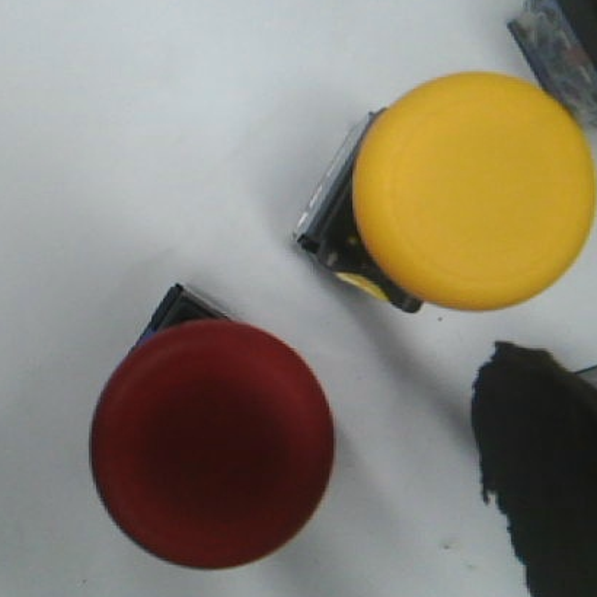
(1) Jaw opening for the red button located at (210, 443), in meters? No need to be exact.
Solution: Probably around 0.04 m.
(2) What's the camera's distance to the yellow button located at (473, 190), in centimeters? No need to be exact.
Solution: Its depth is about 11 cm.
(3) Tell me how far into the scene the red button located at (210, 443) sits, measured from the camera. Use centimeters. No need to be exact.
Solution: That's 11 cm.
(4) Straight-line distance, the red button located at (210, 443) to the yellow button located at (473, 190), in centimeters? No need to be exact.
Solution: roughly 6 cm
